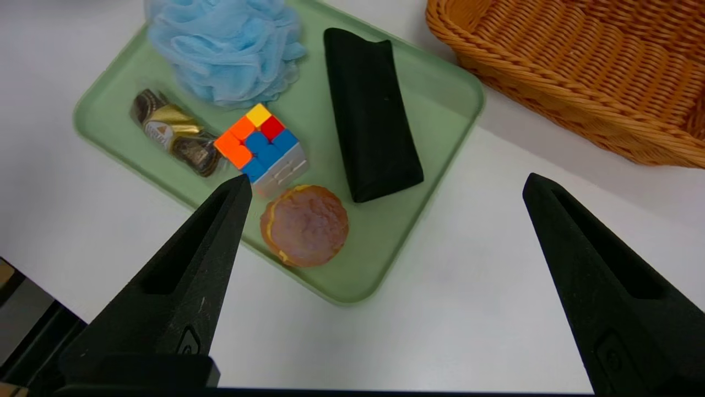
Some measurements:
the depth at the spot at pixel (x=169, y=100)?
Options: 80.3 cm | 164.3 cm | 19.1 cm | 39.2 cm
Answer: 39.2 cm
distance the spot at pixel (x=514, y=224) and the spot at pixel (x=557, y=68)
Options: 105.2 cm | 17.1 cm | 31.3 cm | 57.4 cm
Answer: 17.1 cm
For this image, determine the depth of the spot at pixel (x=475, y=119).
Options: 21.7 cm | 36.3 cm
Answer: 36.3 cm
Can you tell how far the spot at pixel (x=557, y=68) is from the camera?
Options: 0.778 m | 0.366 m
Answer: 0.366 m
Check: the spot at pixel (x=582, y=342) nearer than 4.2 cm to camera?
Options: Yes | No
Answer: No
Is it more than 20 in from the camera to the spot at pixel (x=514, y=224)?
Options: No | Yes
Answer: No
